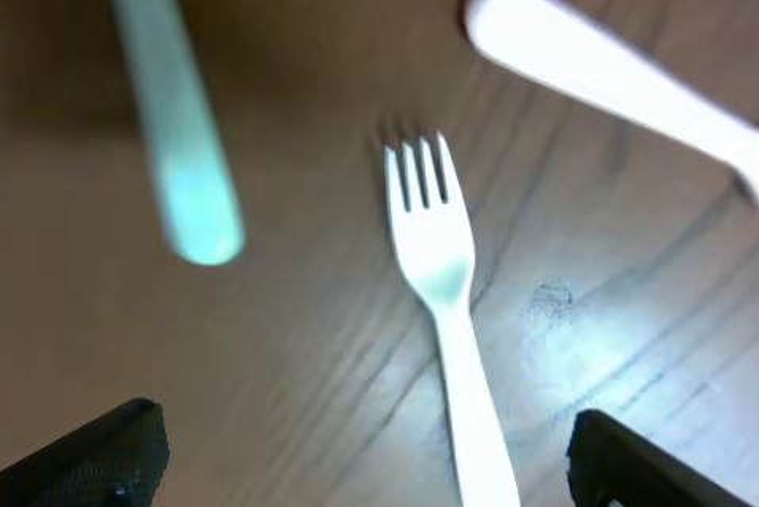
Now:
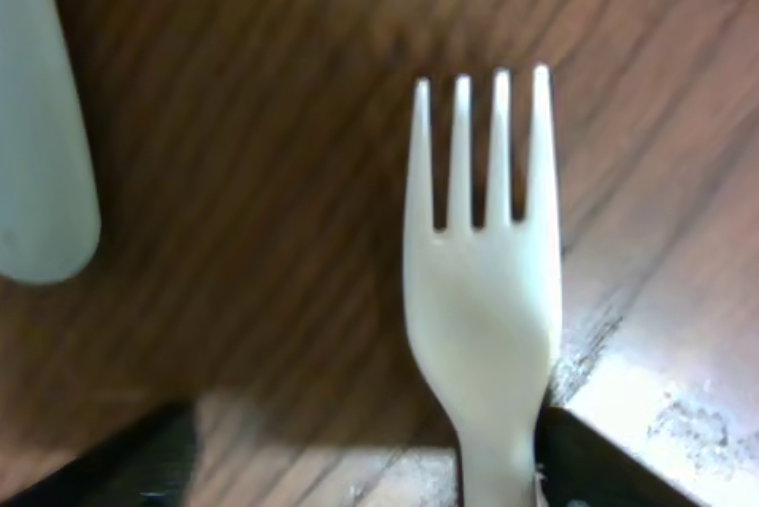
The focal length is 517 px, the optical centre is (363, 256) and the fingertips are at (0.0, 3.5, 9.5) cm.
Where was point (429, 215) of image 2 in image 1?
[402, 204]
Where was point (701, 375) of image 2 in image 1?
[552, 269]
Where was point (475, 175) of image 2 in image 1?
[421, 184]
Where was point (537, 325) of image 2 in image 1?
[462, 252]
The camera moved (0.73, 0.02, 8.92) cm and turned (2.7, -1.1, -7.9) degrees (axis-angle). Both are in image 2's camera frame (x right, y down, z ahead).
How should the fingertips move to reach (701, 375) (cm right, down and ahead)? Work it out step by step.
Match in image 1: (552, 269)
Lens distortion: small
Corrected for the turn = (552, 269) rotated by (-2.7, 1.1, 7.9) degrees = (559, 320)
Disparity in x = 559 - 701 = -142 px
Pixels from centre = 559 - 363 = 196 px
Depth = (focal length * move right - pixels from centre * move ahead) / disparity = (517 * 0.73 - 196 * 8.92) / (-142) = (377.41 - 1748.32) / (-142) = -1370.91 / (-142) = 9.7 cm
Right of the camera = (x - centre x) * depth / focal length = (701 - 363) * 9.7 / 517 = 6.3 cm
Down from the camera = (y - centre y) * depth / focal length = (375 - 256) * 9.7 / 517 = 2.2 cm
From the fingertips = (right, down, depth) - fingertips = (6.3, 2.2, 9.7) - (0.0, 3.5, 9.5) = (6.3, -1.3, 0.2) cm
Between the fingers? no
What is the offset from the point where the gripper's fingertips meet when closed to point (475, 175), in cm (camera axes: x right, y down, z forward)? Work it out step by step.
Match in image 1: (421, 184)
Lens distortion: small
Corrected for the turn = (421, 184) rotated by (-2.7, 1.1, 7.9) degrees = (438, 218)
Disparity in y = 218 - 175 = 43 px
Pixels from centre = 218 - 256 = -38 px
Depth = (focal length * move down - pixels from centre * move ahead) / disparity = (517 * 0.02 - (-38) * 8.92) / 43 = (10.34 - (-338.96)) / 43 = 349.3 / 43 = 8.1 cm
Right of the camera = (x - centre x) * depth / focal length = (475 - 363) * 8.1 / 517 = 1.8 cm
Down from the camera = (y - centre y) * depth / focal length = (175 - 256) * 8.1 / 517 = -1.3 cm
From the fingertips = (right, down, depth) - fingertips = (1.8, -1.3, 8.1) - (0.0, 3.5, 9.5) = (1.8, -4.8, -1.4) cm
Between the fingers? no
